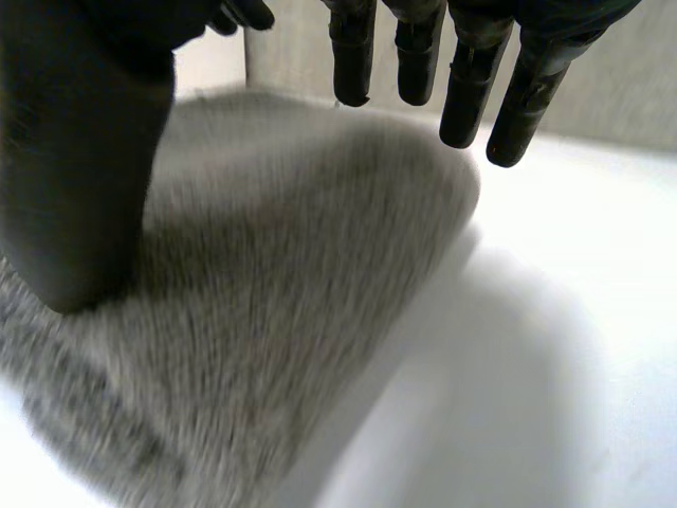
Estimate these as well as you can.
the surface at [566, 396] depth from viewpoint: 212 mm
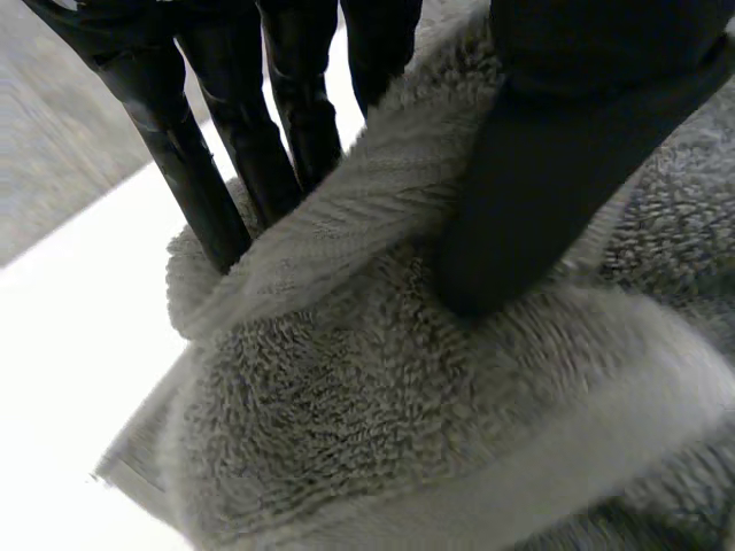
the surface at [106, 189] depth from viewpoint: 573 mm
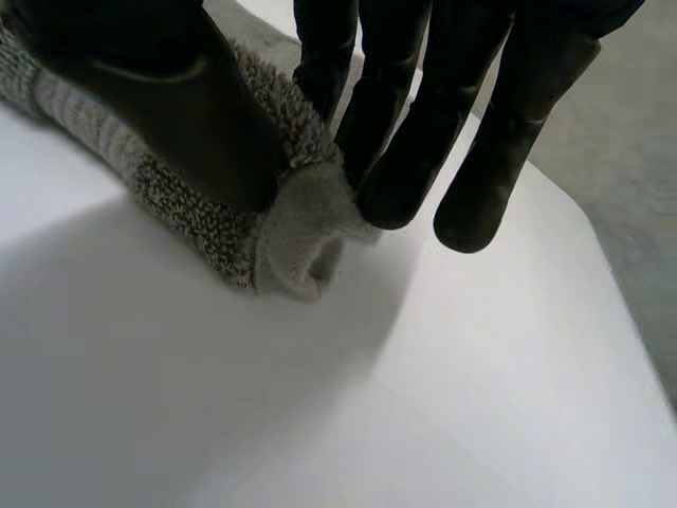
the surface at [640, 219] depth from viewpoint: 580 mm
